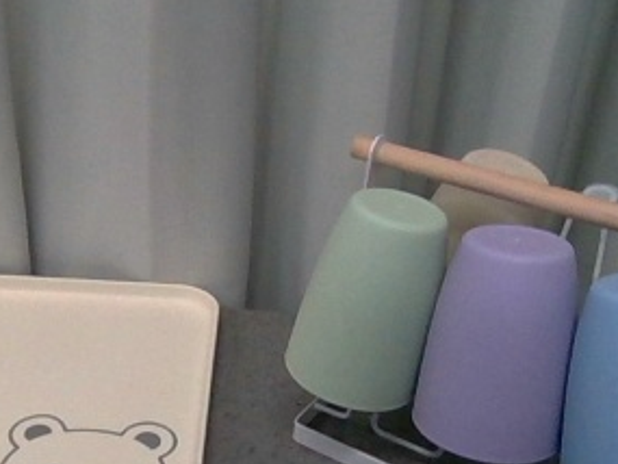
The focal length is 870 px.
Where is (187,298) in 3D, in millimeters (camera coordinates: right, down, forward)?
(-96, 52, 676)

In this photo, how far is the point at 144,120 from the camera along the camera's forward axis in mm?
613

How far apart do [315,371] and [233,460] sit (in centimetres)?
8.7

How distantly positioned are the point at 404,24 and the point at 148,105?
7.15 inches

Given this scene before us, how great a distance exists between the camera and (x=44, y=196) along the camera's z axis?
2.171 feet

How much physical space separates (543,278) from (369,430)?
17.0 cm

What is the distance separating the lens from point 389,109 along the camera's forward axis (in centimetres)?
62.8

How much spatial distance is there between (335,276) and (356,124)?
195 mm

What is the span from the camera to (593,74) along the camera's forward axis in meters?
0.662

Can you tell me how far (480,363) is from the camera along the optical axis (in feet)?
1.431

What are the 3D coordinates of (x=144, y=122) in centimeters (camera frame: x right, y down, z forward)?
(-11.8, -7.8, 61.4)

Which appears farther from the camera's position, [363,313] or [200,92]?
[200,92]

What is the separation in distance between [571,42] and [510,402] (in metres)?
0.290

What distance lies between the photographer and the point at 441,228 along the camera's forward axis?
17.94 inches

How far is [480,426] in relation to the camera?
1.451 feet

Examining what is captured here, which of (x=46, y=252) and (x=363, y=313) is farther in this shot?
(x=46, y=252)

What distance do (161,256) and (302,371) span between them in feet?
0.715

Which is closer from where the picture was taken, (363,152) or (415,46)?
(363,152)

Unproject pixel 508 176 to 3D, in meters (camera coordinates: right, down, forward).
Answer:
(0.101, -0.028, 0.475)

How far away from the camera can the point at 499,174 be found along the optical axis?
18.76 inches

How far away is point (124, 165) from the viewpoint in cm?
63.5
